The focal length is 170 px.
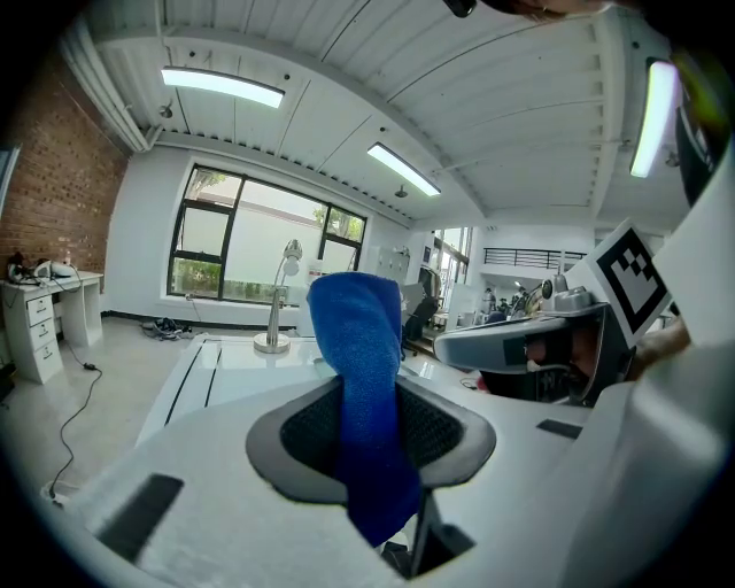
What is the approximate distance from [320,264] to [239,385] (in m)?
2.619

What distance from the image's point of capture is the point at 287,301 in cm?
311.5

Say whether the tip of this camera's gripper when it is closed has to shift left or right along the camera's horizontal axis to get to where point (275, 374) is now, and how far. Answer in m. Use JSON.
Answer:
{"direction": "left", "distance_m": 0.294}

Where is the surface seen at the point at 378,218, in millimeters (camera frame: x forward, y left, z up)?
(3785, -246, 1669)

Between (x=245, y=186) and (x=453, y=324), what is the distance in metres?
4.921

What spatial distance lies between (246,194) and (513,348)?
363.8cm

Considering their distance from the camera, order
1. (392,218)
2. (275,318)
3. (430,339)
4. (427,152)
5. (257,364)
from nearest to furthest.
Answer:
(257,364), (275,318), (427,152), (430,339), (392,218)

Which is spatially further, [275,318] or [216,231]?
[216,231]

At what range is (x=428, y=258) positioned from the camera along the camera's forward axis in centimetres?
494.2

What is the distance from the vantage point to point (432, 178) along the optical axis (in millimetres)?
2380

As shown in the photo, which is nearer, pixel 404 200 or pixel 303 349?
pixel 303 349

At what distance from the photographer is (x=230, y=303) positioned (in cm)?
247.2

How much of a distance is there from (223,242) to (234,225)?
13.77 inches

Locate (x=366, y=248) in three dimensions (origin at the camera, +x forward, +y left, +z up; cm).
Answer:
(375.7, 1.6, 95.1)

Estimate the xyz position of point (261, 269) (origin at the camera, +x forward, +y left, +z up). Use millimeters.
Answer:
(2797, 1893, 398)

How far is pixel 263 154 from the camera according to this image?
213.1 cm

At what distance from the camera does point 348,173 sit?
2.696 m

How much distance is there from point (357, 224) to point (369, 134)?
7.191 feet

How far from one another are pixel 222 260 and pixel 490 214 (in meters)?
4.892

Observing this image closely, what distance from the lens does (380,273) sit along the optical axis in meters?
3.474

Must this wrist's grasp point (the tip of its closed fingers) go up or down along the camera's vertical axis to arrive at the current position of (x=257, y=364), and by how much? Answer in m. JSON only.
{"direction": "down", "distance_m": 0.189}

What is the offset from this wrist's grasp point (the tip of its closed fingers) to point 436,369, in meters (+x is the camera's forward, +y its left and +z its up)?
(2.302, -1.047, -1.132)

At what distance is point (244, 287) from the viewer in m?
2.670

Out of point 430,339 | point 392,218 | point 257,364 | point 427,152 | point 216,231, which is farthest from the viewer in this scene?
point 392,218

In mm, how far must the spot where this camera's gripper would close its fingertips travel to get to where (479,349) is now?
75

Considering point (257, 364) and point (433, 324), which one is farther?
point (433, 324)

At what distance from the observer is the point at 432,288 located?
447.7cm
